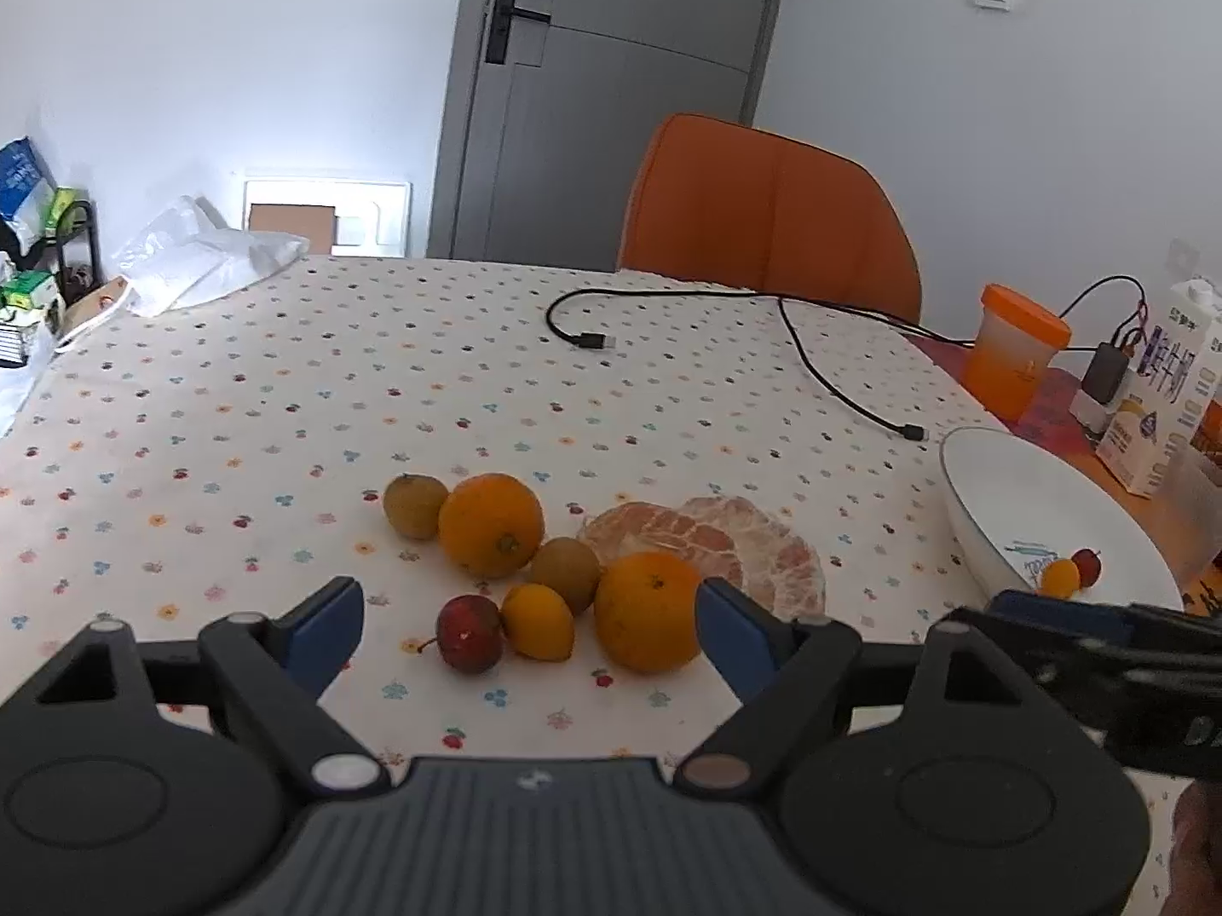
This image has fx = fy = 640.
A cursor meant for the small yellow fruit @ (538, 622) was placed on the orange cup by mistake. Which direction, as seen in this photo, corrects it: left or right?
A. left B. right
A
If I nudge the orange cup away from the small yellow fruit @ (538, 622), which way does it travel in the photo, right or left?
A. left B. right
B
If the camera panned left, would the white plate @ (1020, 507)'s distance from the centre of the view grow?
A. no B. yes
B
